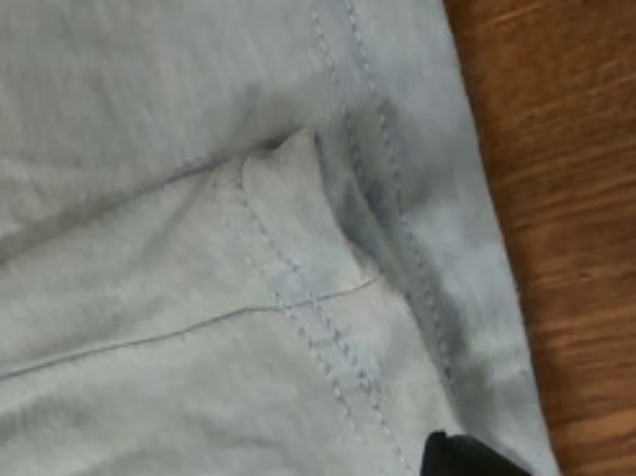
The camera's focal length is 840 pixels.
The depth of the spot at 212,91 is 15.2 centimetres.
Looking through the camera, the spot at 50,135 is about 16.0 centimetres away.
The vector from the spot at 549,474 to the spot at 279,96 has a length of 8.6 centimetres.
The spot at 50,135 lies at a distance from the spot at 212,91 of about 3.5 centimetres.
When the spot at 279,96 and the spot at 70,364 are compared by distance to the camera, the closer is the spot at 279,96.
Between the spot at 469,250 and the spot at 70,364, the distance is 8.6 centimetres.
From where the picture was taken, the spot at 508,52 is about 14.3 centimetres away.
